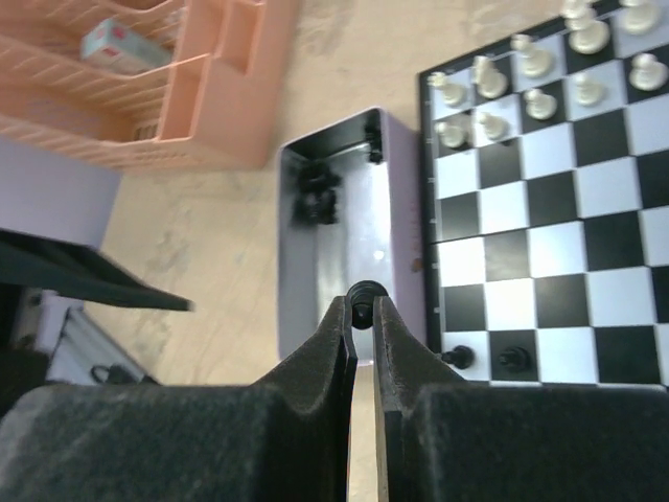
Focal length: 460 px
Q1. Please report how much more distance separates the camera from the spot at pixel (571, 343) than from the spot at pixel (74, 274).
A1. Around 5.6 cm.

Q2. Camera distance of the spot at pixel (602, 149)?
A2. Around 25.9 cm.

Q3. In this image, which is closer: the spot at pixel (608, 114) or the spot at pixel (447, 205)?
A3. The spot at pixel (608, 114).

